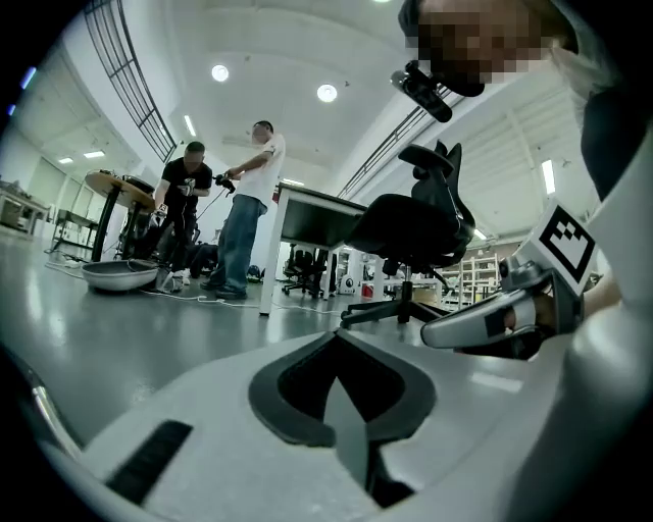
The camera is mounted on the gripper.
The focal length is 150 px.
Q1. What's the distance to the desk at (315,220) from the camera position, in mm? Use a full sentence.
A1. From where the picture was taken, the desk at (315,220) is about 1173 mm away.

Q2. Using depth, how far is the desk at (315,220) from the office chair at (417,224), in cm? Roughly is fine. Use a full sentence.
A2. The estimated distance from the office chair at (417,224) to the desk at (315,220) is 81 cm.

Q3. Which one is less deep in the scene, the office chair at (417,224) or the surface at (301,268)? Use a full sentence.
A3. Between the surface at (301,268) and the office chair at (417,224), the nearer to the camera turns out to be the office chair at (417,224).

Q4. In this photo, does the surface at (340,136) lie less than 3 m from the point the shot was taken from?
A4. Nope

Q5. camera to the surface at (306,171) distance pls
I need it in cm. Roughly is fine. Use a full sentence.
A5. Along the camera's viewing axis, the surface at (306,171) is 714 cm out.

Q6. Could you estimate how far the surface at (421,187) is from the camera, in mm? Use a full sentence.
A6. The surface at (421,187) has a depth from the camera of 1016 mm.

